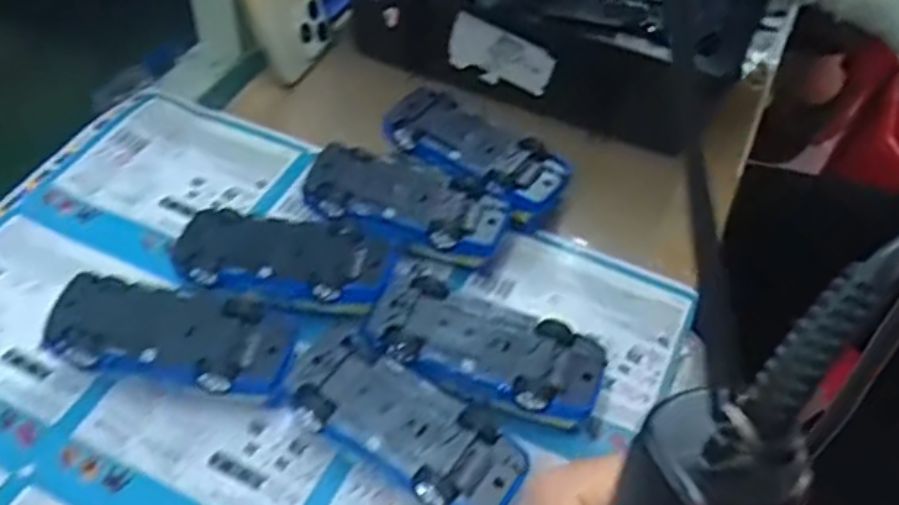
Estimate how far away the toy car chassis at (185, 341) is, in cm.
46.4
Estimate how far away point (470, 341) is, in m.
0.44
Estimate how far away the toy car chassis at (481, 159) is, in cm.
57.2
